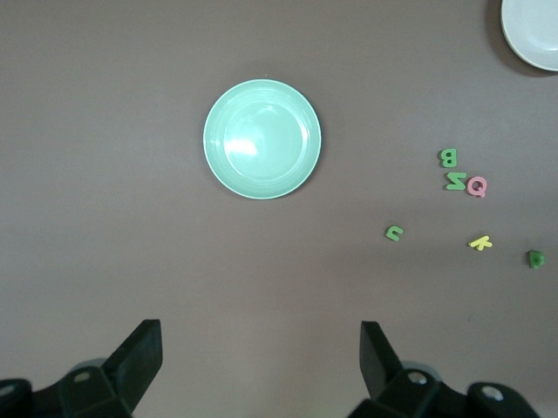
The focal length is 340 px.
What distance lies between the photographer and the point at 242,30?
1.874 ft

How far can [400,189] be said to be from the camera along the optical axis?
59.2cm

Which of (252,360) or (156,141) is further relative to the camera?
(252,360)

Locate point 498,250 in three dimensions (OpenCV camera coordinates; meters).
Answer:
(0.385, 0.067, 0.596)

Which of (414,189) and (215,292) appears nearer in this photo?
(414,189)

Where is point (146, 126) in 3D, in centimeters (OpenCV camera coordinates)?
(-24.0, -15.3, 59.8)

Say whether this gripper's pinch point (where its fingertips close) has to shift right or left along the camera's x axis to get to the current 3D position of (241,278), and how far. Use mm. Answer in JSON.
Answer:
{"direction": "left", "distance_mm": 63}

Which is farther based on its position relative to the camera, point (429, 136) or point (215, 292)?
point (215, 292)

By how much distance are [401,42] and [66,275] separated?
0.738 meters

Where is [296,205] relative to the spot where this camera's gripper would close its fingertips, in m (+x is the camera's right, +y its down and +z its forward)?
(0.036, -0.074, 0.439)

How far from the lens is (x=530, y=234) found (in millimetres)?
591

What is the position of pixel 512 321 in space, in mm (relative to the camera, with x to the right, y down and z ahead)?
(420, 199, 611)

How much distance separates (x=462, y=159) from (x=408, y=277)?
0.744ft

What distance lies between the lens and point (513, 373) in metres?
0.622

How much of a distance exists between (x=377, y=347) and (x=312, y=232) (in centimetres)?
48.3

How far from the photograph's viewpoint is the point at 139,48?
0.582 meters

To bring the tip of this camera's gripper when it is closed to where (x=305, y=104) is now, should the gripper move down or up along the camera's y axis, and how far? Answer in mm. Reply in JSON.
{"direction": "up", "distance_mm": 242}

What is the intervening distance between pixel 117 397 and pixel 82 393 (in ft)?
0.052

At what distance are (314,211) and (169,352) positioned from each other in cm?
38.9

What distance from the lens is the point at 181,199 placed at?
61.2 cm

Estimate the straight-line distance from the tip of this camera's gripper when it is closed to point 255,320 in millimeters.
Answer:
490

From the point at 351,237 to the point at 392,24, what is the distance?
1.202 feet

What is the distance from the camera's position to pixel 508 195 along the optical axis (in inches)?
23.00

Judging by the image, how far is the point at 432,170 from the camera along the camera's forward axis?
23.04 inches

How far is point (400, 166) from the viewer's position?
1.927ft
